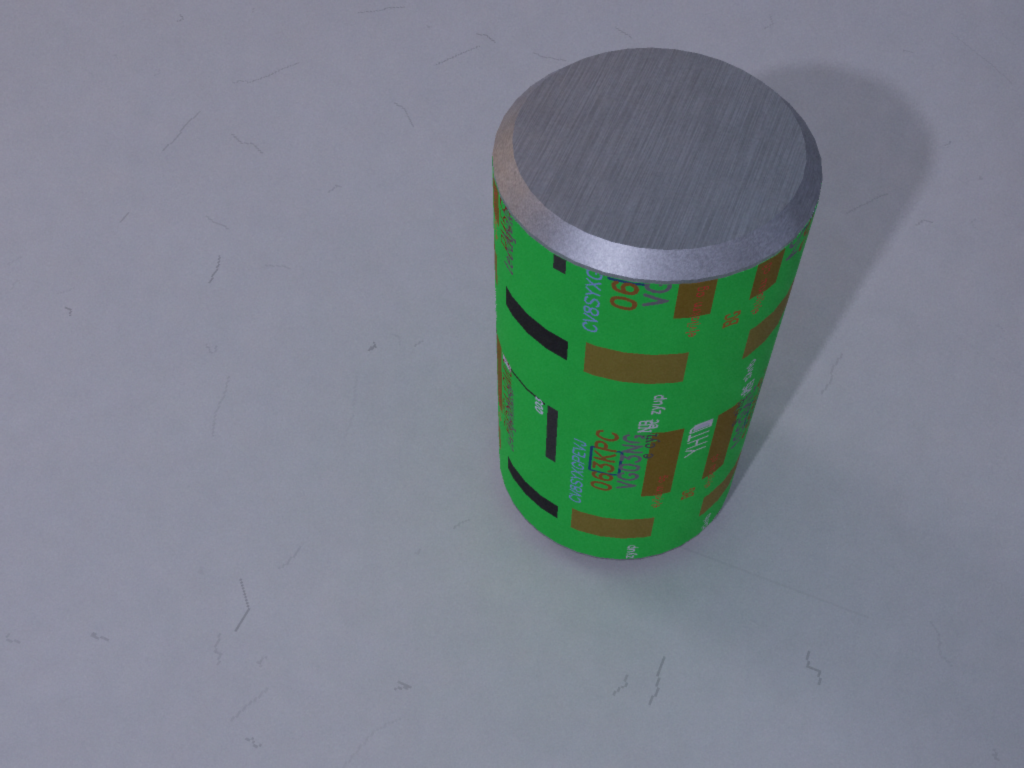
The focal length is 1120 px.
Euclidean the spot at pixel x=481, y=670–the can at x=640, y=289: 4.8 inches
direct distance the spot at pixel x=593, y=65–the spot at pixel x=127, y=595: 7.2 inches
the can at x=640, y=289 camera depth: 8.2 inches
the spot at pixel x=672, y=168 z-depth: 8.5 inches
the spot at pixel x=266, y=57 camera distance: 16.8 inches
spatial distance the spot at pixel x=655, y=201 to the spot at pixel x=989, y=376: 6.9 inches
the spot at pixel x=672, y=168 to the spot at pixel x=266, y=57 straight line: 10.1 inches
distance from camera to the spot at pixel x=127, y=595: 11.7 inches
